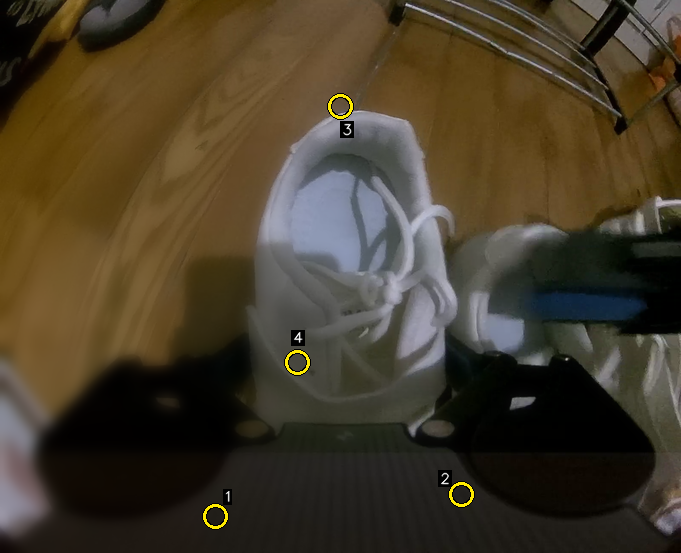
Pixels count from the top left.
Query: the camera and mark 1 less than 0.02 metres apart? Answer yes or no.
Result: no
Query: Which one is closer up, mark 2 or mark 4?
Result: Should be mark 2.
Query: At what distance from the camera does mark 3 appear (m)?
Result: The depth is 0.227 metres.
